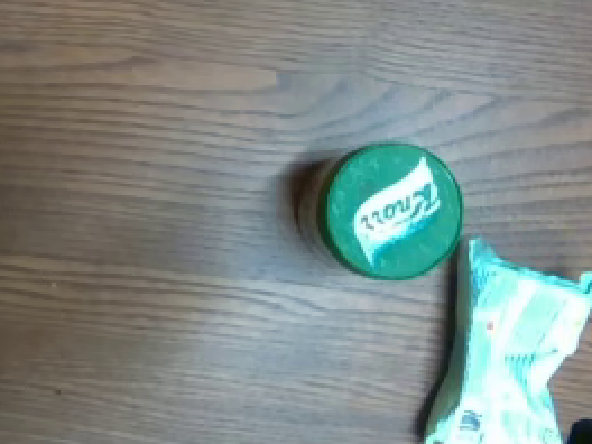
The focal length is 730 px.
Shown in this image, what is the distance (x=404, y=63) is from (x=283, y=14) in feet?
0.253

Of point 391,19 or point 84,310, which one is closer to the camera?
point 84,310

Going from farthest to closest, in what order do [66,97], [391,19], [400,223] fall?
1. [391,19]
2. [66,97]
3. [400,223]

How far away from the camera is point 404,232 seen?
1.130 ft

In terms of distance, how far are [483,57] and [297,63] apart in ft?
0.365

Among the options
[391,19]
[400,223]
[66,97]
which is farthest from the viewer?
[391,19]

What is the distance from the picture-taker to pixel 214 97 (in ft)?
1.378

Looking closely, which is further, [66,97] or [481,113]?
[481,113]

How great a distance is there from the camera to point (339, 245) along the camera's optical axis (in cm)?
34.2

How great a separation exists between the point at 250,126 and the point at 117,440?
19.6cm

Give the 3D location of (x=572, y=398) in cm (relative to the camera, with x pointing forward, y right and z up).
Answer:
(45.3, 16.0, -10.3)

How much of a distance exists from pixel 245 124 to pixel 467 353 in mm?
177

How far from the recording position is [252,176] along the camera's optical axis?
0.424m

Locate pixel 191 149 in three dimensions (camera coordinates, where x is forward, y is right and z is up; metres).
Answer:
(0.418, -0.061, 0.042)

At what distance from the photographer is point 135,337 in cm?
41.3

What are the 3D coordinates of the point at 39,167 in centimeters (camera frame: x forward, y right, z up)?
(40.4, -14.8, 3.1)

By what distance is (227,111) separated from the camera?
42.1 centimetres

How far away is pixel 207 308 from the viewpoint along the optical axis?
420 millimetres

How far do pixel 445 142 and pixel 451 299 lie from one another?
3.62 inches

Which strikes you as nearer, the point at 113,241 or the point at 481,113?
the point at 113,241

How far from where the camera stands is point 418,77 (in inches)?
17.27

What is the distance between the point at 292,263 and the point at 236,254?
3.3cm

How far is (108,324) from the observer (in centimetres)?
41.1
